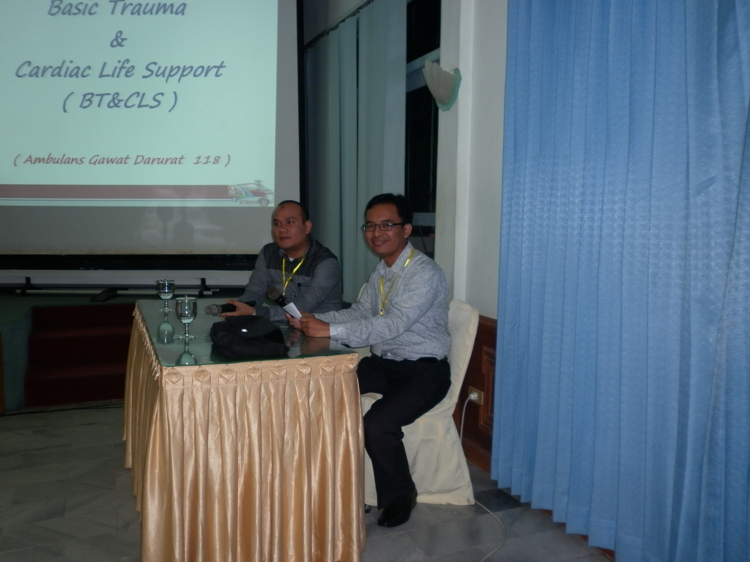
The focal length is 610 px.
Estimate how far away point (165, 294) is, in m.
2.965
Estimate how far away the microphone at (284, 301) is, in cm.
249.0
